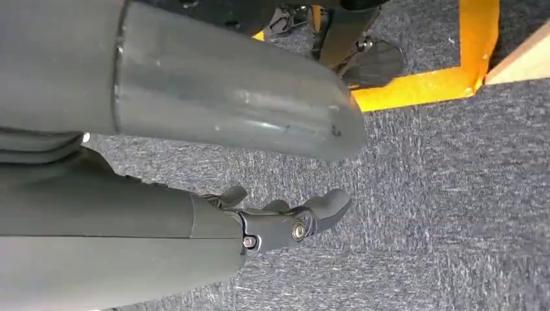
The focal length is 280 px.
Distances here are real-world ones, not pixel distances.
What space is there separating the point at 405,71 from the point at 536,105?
0.22 metres

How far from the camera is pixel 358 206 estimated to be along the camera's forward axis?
62.2 centimetres

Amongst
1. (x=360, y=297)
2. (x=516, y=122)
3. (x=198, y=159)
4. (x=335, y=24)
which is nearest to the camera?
(x=335, y=24)

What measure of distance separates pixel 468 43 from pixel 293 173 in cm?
43.9

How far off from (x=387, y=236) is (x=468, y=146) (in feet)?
0.79

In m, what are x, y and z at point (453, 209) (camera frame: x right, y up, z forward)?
(0.350, -0.102, 0.547)

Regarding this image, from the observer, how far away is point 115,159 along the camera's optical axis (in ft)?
3.13

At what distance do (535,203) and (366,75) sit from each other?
1.255 feet

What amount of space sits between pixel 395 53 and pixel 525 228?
15.93 inches

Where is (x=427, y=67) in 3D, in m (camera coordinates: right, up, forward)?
(0.301, 0.178, 0.551)

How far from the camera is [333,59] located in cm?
41.8

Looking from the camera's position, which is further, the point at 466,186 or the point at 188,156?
the point at 188,156

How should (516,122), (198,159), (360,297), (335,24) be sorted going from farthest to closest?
(198,159), (360,297), (516,122), (335,24)

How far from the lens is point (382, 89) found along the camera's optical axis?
0.59 m

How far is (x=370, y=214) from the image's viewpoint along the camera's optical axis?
61.2cm

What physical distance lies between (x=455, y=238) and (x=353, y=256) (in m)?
0.21

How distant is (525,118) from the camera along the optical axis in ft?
1.62

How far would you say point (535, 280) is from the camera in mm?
501

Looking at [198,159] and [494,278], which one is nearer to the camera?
[494,278]

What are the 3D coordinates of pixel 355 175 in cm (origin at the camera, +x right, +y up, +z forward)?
(17.8, -4.1, 62.3)

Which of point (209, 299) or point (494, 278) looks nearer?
point (494, 278)

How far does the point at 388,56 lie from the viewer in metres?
0.57

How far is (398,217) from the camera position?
0.59m
